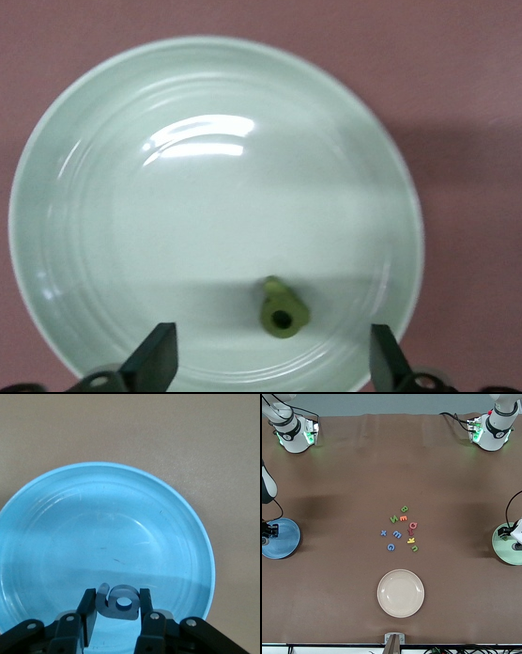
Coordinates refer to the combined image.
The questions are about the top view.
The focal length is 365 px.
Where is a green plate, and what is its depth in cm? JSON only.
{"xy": [105, 168], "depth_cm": 18.8}
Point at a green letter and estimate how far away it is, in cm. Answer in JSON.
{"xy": [281, 310], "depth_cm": 19.9}
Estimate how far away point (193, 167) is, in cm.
18.8
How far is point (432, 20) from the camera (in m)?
0.17
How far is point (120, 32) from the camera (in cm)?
18.0
